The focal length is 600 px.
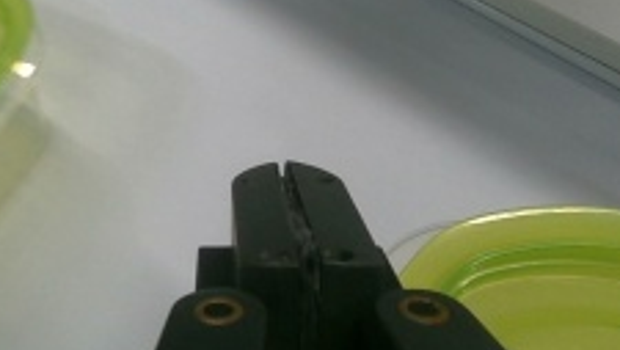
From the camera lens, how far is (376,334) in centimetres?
7.3

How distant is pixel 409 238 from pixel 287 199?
0.076 meters

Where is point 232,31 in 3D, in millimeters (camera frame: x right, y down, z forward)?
(-27, -50, 207)

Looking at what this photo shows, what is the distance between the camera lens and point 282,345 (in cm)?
7.9

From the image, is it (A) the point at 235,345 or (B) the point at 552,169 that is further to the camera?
(B) the point at 552,169

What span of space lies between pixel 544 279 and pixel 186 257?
0.092m

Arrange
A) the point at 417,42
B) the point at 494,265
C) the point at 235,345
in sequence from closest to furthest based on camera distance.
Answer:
the point at 235,345, the point at 494,265, the point at 417,42

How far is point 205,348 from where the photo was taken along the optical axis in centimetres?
6.4

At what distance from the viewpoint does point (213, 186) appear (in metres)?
0.180

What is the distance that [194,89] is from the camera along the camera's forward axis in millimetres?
196

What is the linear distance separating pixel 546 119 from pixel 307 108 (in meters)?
0.072

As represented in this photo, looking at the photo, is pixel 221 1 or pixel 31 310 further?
pixel 221 1

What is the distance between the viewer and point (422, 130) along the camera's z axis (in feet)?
0.620

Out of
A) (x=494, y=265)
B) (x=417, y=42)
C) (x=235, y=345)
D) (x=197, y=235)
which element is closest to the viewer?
(x=235, y=345)

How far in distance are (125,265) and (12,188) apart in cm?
4.8

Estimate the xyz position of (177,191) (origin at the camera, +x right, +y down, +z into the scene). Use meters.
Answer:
(-0.041, 0.005, 0.179)

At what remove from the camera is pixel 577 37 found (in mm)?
190

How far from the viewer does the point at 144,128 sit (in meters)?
0.189

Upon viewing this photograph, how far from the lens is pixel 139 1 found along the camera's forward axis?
214mm

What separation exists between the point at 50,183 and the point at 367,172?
0.098 meters

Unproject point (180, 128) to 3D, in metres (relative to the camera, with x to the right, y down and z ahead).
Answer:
(-0.042, -0.015, 0.189)

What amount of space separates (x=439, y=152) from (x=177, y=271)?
0.279 feet

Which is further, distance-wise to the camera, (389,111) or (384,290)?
(389,111)
